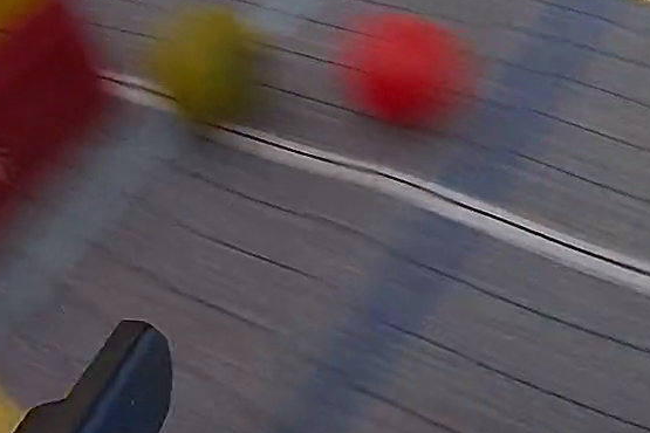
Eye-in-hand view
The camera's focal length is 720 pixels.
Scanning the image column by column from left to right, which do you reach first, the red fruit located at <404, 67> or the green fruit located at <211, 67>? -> the green fruit
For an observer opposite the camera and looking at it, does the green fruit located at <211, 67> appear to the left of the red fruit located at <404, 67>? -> no
